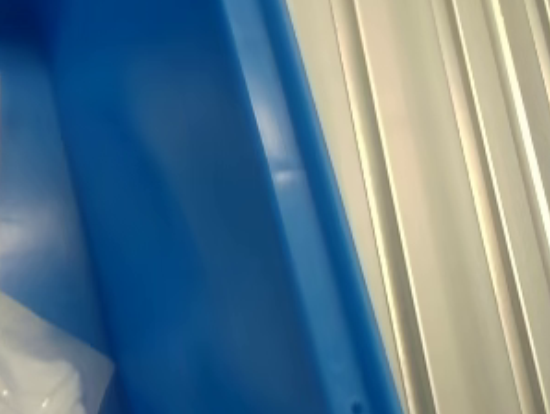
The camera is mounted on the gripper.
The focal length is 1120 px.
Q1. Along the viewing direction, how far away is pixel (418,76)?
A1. around 398 mm

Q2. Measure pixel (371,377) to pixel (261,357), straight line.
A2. around 29 mm

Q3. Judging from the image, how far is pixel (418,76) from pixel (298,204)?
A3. around 192 mm

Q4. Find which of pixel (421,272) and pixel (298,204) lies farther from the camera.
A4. pixel (421,272)

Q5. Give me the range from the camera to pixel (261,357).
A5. around 230 mm

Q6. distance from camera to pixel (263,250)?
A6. around 222 mm

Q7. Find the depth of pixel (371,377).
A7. around 210 mm

